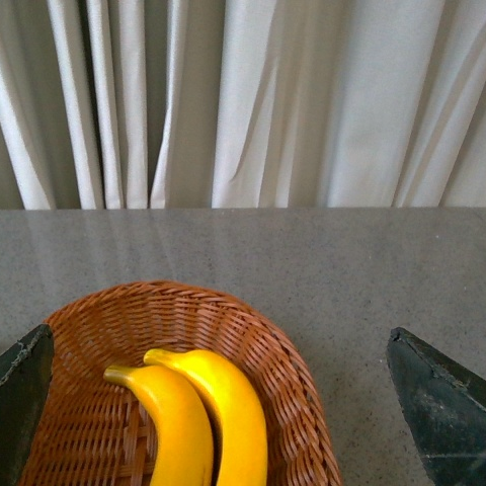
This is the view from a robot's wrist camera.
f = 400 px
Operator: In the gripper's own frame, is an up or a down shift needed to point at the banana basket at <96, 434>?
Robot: down
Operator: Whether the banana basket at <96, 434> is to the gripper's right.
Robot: no
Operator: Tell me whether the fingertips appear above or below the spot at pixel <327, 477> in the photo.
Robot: above
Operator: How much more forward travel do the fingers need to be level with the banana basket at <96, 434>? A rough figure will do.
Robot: 5 in
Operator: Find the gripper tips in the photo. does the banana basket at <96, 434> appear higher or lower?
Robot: lower
